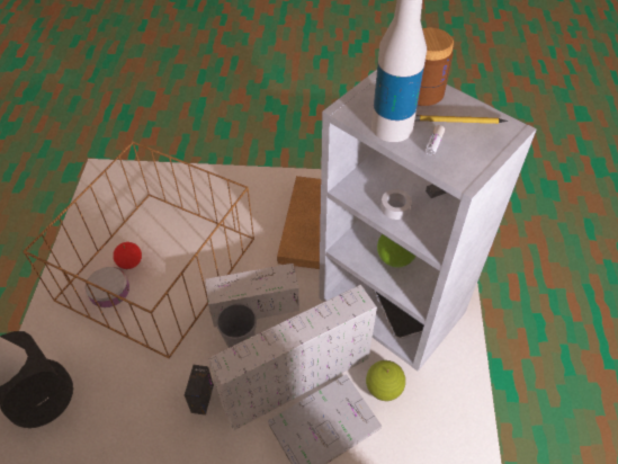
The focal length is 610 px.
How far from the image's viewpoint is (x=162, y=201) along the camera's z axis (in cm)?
147.9

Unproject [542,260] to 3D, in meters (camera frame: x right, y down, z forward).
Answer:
(0.855, 0.106, 2.231)

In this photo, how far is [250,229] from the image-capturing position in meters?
1.432

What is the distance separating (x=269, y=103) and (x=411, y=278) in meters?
1.803

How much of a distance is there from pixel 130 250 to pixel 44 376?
1.104 feet

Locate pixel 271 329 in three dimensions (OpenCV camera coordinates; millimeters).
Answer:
(-62, 165, 1045)

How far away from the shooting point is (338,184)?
3.421 ft

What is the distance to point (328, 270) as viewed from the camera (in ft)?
4.040

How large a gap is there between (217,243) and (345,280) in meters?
0.306

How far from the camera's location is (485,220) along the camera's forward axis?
0.942m

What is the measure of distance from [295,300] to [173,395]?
0.297m

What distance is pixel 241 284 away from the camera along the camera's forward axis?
4.040 feet

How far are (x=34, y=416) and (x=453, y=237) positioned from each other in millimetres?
812

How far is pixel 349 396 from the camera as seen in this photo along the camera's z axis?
45.97 inches

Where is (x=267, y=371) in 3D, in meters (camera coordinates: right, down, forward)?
(-0.069, 0.232, 1.033)

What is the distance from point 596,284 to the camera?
216.8cm

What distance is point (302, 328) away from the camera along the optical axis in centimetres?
104.6
